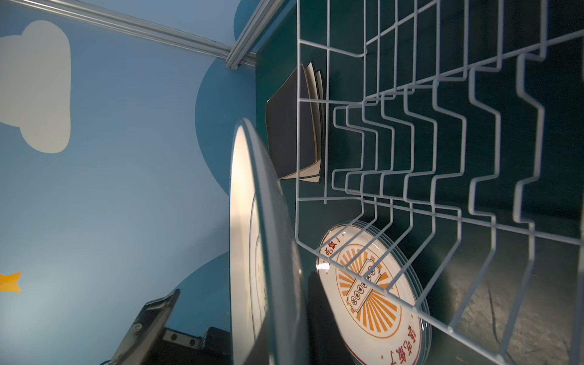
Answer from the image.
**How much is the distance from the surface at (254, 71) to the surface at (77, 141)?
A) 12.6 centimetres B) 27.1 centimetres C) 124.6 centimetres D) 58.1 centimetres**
D) 58.1 centimetres

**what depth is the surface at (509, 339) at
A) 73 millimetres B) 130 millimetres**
B) 130 millimetres

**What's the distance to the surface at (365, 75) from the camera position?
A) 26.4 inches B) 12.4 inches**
B) 12.4 inches

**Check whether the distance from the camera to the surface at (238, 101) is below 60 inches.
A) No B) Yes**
B) Yes

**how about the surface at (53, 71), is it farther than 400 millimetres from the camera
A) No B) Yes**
B) Yes

